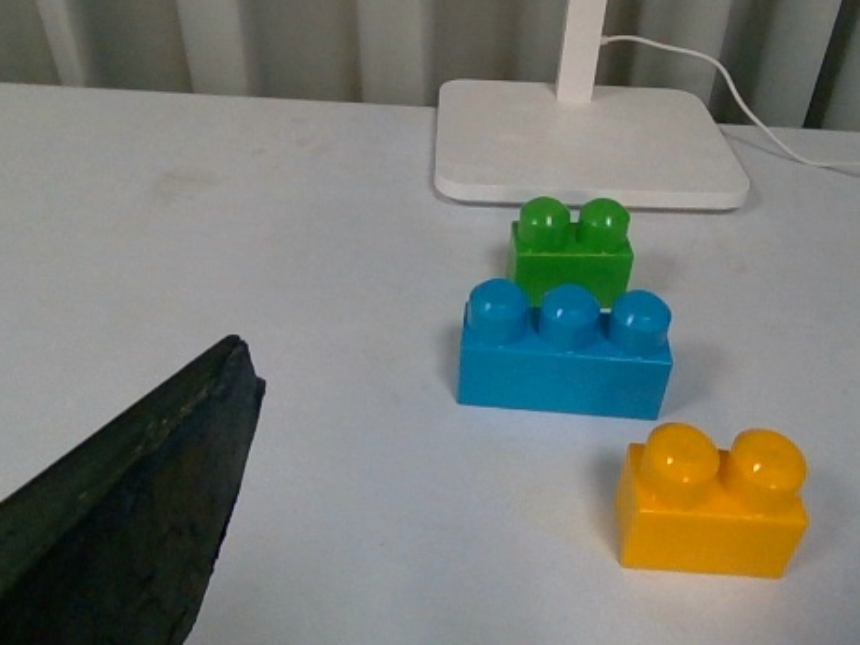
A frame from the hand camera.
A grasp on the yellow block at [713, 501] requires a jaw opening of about 6.7 cm.
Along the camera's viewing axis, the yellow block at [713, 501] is 27.0 cm out.
